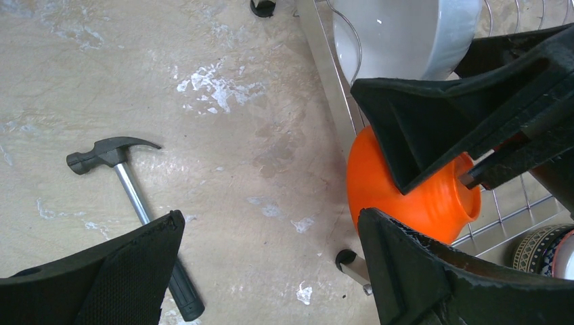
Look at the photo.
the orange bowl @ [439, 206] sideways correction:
Right 9.5 centimetres
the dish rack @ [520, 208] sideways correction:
Right 29.3 centimetres
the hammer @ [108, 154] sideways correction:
Left 13.5 centimetres
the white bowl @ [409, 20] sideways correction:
Right 8.1 centimetres
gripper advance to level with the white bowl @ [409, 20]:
10.4 centimetres
